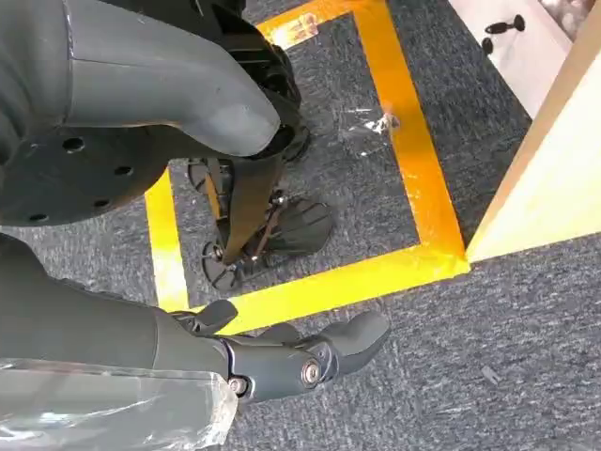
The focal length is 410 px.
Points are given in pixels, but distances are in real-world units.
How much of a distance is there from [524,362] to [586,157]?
0.392 m

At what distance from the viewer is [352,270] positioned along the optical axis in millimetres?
653

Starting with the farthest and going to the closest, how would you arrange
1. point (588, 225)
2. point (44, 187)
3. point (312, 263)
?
1. point (312, 263)
2. point (588, 225)
3. point (44, 187)

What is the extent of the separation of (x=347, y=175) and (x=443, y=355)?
0.316 m

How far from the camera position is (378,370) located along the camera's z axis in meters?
0.610

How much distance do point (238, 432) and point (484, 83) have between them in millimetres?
688

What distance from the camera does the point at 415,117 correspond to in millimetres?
687

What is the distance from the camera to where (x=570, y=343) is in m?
0.558

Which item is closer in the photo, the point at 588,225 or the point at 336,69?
the point at 588,225

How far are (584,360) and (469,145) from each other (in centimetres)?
34.0

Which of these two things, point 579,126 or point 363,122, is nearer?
point 579,126

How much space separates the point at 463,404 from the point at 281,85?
503mm

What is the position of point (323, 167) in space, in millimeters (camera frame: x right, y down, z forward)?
(39, -100, 706)

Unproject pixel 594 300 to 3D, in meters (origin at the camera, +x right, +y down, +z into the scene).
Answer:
(0.396, 0.101, 0.563)

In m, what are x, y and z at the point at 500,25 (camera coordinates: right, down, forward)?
(0.269, -0.270, 0.561)

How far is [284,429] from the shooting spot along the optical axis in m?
0.623

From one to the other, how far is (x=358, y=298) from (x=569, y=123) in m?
0.460

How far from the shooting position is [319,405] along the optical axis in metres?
0.619

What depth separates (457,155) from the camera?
2.147ft

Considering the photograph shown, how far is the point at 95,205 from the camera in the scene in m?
0.221

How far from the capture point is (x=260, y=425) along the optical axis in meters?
0.633

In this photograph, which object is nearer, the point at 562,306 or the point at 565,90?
the point at 565,90

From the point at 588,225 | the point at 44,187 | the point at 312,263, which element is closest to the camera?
the point at 44,187
